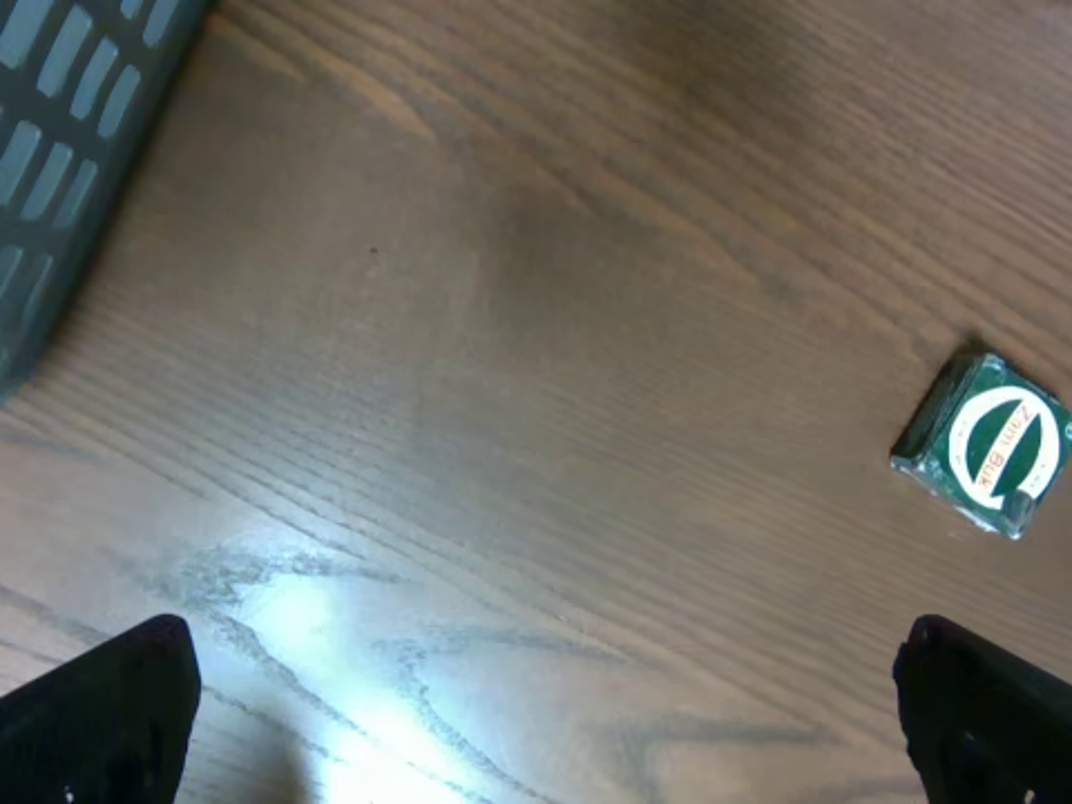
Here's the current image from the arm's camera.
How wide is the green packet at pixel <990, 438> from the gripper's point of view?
2.6 inches

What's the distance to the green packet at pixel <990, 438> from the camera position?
12.8 inches

